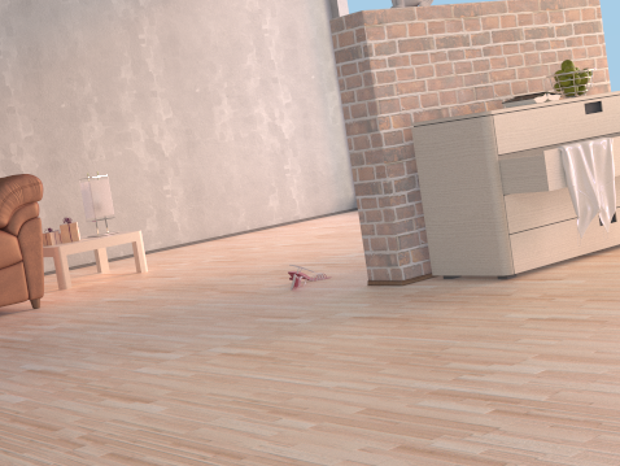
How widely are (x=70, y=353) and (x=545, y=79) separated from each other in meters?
2.34

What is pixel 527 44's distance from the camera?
490 cm

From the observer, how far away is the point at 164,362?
11.6 feet

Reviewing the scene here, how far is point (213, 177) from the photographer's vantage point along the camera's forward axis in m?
8.25

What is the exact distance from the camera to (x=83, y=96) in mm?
7650

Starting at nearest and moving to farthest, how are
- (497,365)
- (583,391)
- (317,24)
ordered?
(583,391), (497,365), (317,24)

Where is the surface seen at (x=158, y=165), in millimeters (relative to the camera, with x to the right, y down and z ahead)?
(-1048, -467, 7980)

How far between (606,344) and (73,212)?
17.3 feet

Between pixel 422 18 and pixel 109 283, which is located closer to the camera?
pixel 422 18

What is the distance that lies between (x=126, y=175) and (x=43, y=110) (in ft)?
2.36

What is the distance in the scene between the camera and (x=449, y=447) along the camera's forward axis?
217 centimetres

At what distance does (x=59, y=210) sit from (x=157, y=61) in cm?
129

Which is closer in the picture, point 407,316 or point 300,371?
point 300,371

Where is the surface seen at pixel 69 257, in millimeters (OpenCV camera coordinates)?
(-1581, 162, 7554)

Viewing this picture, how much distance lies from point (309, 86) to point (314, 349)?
5.61 meters

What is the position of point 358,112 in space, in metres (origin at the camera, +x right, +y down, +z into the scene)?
(0.19, -0.47, 4.46)

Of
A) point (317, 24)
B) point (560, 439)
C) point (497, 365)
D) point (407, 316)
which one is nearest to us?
point (560, 439)

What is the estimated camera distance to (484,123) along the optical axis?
4.10 meters

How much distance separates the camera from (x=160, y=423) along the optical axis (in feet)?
8.95

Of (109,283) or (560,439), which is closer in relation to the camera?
(560,439)

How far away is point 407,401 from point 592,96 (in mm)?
2251

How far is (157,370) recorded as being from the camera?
343 centimetres

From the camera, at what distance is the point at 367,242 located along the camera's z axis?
4553mm
